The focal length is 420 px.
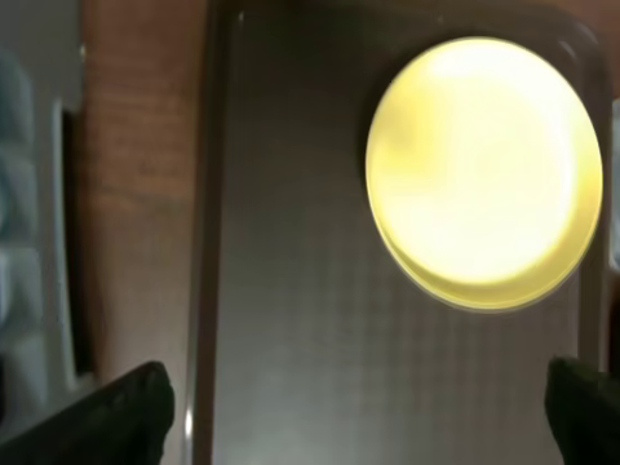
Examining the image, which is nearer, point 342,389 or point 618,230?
point 342,389

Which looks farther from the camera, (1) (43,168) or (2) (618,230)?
(2) (618,230)

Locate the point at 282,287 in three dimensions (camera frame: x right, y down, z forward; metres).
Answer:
(-0.017, 0.035, 0.274)

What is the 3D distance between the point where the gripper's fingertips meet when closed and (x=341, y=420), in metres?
0.21

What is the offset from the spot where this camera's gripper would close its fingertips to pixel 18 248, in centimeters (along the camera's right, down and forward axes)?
(-13.5, -2.7, 10.0)

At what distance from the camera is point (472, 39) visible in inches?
11.49

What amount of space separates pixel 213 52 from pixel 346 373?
0.22 meters

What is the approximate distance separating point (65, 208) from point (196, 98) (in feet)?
0.33

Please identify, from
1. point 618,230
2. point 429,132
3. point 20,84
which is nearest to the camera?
point 20,84

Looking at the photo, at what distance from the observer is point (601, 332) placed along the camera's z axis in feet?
1.02

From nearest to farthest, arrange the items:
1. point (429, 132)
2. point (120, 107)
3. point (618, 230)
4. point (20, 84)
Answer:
1. point (20, 84)
2. point (120, 107)
3. point (429, 132)
4. point (618, 230)

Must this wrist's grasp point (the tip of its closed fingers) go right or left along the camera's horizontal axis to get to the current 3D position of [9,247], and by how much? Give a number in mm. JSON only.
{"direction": "left", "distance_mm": 133}

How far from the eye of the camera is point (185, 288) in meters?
0.27

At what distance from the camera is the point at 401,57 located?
285 millimetres

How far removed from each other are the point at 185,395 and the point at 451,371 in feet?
0.59

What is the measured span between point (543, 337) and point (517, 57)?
0.685ft

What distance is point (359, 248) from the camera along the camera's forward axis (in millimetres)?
281

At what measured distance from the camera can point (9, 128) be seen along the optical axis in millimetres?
189

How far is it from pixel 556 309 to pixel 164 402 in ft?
1.00

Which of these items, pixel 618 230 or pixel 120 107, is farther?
pixel 618 230

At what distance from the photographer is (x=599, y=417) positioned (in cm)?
7.0

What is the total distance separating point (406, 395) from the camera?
28.7 centimetres

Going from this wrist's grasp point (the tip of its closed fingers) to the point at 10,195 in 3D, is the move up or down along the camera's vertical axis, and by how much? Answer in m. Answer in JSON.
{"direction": "up", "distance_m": 0.049}

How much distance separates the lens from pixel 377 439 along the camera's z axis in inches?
11.17

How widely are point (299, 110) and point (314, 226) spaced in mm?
76

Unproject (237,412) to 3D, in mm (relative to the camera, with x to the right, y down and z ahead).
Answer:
(-45, 113, 269)

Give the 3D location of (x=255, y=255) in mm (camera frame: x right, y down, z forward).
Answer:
(-34, 14, 271)
